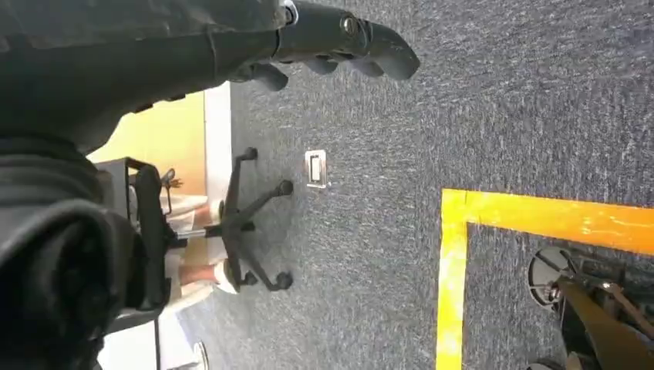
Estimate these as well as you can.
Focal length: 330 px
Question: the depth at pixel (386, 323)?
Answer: 52.6 cm

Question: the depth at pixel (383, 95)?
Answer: 48.5 cm

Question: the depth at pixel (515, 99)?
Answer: 35.5 cm

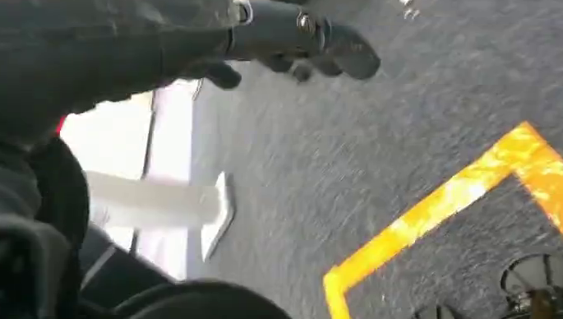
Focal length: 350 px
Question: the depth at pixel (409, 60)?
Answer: 48.9 cm

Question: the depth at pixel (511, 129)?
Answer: 36.2 cm

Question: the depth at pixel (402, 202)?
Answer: 47.4 cm

